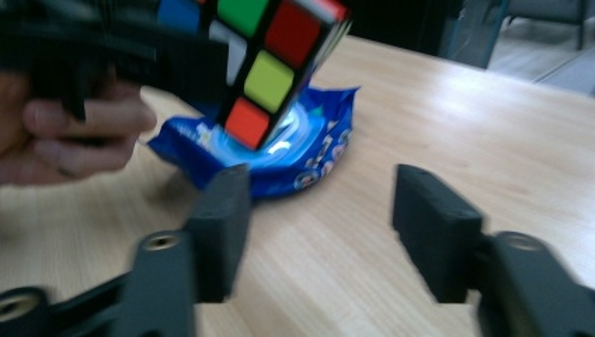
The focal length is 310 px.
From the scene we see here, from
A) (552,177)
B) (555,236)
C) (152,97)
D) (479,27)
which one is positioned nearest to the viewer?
(555,236)

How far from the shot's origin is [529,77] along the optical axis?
2047mm

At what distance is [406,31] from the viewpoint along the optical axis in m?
1.314

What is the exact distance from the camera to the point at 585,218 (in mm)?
223

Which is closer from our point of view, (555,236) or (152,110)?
(152,110)

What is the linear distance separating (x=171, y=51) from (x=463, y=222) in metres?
0.098

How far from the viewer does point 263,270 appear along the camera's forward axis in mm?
201

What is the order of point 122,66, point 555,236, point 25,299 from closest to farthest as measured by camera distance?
point 25,299, point 122,66, point 555,236

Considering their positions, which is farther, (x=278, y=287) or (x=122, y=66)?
(x=278, y=287)

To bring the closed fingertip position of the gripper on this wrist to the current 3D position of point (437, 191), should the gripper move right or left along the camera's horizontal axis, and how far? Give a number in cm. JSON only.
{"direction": "right", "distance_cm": 2.9}

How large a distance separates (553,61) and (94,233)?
305.5 centimetres

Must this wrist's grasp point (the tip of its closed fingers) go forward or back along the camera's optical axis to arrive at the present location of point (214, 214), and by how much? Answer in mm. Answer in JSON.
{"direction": "back", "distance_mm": 42}

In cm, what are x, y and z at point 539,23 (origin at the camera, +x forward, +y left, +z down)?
(314.4, -252.3, -150.7)

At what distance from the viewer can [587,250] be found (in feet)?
0.662

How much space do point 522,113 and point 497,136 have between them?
0.246ft

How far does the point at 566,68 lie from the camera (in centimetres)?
215.3

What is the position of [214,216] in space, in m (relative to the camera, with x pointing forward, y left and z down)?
(0.069, 0.019, 0.011)

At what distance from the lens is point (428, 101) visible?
38.7cm

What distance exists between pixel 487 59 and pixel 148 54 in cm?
209.5

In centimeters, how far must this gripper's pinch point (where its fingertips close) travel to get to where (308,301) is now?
10.1

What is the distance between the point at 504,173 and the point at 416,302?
6.43 inches

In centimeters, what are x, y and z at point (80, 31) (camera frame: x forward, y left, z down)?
(10.0, 7.1, -4.5)

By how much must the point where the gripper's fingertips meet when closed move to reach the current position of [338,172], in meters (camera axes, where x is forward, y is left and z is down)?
(0.168, -0.030, -0.003)

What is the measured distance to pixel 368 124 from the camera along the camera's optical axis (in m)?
0.348

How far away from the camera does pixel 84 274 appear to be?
0.671 feet

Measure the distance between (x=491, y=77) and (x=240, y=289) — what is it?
456 mm

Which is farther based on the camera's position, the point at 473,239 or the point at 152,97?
the point at 152,97
